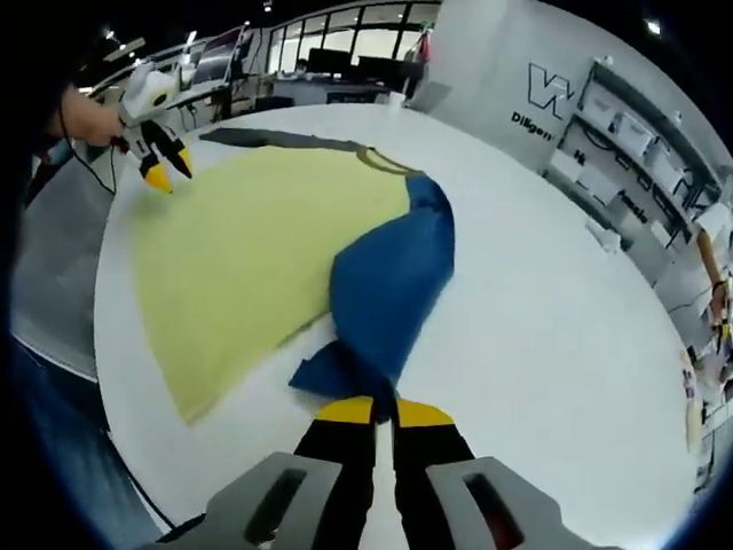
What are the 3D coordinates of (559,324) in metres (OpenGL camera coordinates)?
(0.219, -0.047, -0.237)

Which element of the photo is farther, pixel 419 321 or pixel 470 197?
pixel 470 197

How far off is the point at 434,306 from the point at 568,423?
191mm

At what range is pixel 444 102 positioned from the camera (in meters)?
1.992

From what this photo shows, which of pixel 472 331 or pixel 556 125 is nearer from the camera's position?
pixel 472 331

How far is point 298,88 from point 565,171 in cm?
261.6

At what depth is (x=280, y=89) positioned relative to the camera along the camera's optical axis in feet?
6.365

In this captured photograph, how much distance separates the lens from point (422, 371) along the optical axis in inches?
6.87

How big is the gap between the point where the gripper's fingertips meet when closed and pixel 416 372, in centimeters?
4.9

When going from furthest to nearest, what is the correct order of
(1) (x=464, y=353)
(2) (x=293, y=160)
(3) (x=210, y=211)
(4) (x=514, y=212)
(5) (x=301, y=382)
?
(4) (x=514, y=212) → (2) (x=293, y=160) → (3) (x=210, y=211) → (1) (x=464, y=353) → (5) (x=301, y=382)

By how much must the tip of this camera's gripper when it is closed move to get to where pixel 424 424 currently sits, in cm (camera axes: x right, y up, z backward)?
(0.5, 0.3, 4.7)

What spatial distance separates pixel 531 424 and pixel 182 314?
315mm

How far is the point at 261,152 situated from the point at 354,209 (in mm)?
254

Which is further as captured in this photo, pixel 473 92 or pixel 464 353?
pixel 473 92

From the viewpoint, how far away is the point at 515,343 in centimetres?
20.8

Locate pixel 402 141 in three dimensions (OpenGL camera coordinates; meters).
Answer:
(0.053, 0.353, -0.514)

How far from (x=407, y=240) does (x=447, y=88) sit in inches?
86.61

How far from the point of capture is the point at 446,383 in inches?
6.75

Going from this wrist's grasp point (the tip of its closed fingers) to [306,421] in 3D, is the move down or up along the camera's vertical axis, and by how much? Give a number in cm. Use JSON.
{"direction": "down", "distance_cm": 3.2}

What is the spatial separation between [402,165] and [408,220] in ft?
0.648

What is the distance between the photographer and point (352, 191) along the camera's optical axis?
30.6 centimetres

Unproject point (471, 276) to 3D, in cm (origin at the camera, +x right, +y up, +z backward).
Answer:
(9.8, 1.1, -25.1)

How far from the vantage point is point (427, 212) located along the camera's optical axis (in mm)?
279

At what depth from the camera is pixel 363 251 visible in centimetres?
21.6

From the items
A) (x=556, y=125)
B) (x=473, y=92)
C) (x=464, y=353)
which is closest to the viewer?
(x=464, y=353)

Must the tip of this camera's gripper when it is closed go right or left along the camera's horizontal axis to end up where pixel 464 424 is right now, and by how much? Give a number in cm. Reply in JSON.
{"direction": "right", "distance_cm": 5.1}

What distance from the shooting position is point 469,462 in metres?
0.054
